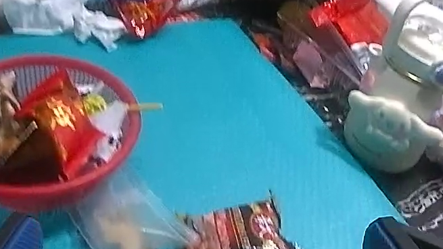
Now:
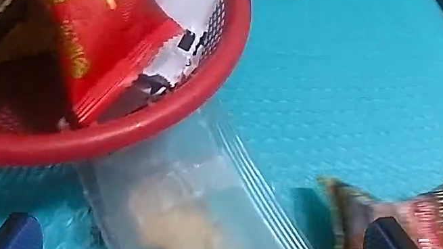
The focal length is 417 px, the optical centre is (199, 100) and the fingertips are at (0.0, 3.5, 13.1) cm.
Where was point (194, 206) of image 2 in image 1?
[130, 219]
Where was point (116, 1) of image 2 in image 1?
[75, 127]
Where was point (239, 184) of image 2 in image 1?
[146, 202]
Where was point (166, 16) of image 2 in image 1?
[99, 130]
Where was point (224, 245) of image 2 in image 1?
[147, 235]
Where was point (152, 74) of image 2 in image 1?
[96, 156]
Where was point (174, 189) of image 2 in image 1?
[119, 213]
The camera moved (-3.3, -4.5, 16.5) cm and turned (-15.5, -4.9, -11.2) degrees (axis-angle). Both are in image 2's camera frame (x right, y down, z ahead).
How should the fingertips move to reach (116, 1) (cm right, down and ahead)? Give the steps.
Same point in image 1: (75, 127)
Lens distortion: small
With the camera's turn undone = (75, 127) rotated by (15.5, 4.9, 11.2) degrees = (118, -7)
Shift in y = -7 - 1 = -8 px, too small to triangulate
Depth by eye ≈ 12.1 cm
Right of the camera ≈ -2.5 cm
Down from the camera ≈ -3.0 cm
Offset = (right, down, depth) - fingertips = (-2.5, -3.0, 12.1) - (0.0, 3.5, 13.1) = (-2.5, -6.5, -1.0) cm
Between the fingers? no
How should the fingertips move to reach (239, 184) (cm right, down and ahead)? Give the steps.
Same point in image 1: (146, 202)
Lens distortion: small
With the camera's turn undone = (146, 202) rotated by (15.5, 4.9, 11.2) degrees = (176, 79)
Shift in y = 79 - 184 = -105 px
Pixels from centre = 79 - 100 = -21 px
Depth = (focal length · move down - pixels from centre · move ahead) / shift = (417 · (-4.5) - (-21) · 16.5) / (-105) = (-1876.5 - (-346.5)) / (-105) = -1530 / (-105) = 14.6 cm
Right of the camera = (x - centre x) · depth / focal length = (239 - 199) · 14.6 / 417 = 1.4 cm
Down from the camera = (y - centre y) · depth / focal length = (184 - 100) · 14.6 / 417 = 2.9 cm
Offset = (right, down, depth) - fingertips = (1.4, 2.9, 14.6) - (0.0, 3.5, 13.1) = (1.4, -0.6, 1.5) cm
Between the fingers? no
